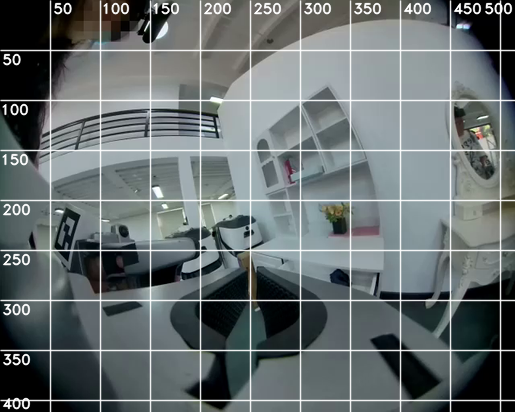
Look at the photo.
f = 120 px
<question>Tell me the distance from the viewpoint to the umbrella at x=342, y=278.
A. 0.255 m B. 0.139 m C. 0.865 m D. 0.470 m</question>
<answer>D. 0.470 m</answer>
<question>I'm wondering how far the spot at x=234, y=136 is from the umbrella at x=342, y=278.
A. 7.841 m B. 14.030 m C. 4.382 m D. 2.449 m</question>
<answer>D. 2.449 m</answer>
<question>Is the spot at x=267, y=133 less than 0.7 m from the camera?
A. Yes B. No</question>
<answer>B. No</answer>
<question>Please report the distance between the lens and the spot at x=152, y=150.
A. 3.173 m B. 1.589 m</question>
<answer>B. 1.589 m</answer>
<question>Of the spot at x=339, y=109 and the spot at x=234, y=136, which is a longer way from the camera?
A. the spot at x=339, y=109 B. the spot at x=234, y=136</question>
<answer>B. the spot at x=234, y=136</answer>
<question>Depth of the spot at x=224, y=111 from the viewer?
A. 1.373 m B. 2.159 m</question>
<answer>B. 2.159 m</answer>
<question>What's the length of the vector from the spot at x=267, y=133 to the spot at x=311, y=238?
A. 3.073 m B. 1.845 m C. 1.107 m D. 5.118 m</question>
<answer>C. 1.107 m</answer>
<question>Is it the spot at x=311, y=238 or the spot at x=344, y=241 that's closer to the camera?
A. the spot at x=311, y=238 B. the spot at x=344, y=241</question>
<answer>B. the spot at x=344, y=241</answer>
